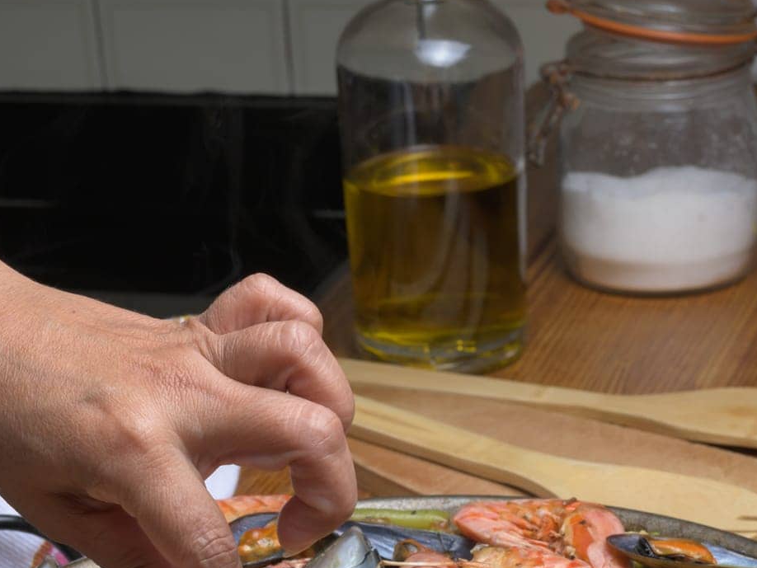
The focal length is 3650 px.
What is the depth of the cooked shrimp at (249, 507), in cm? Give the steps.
Edges: (219, 509), (290, 498)
True size ≈ 2.6 cm
Apparent size = √((290 - 219)² + (509 - 498)²) = 72 px
Distance from the camera = focal length · true size / apparent size = 3650 · 2.6 / 72 = 131.8 cm
